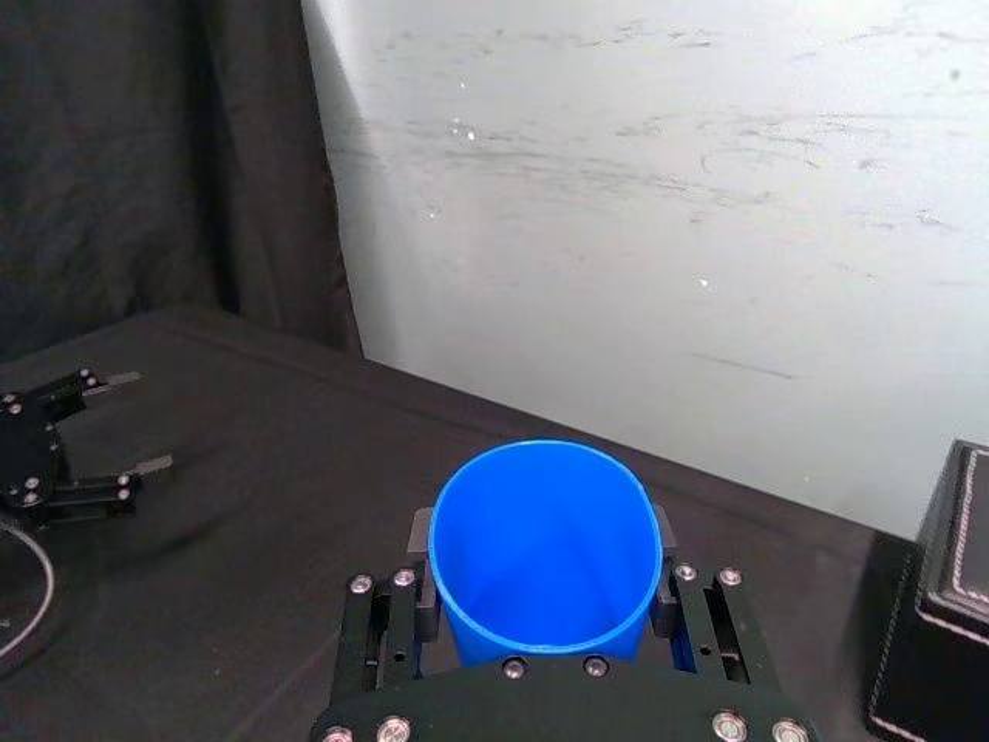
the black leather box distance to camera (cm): 25.5
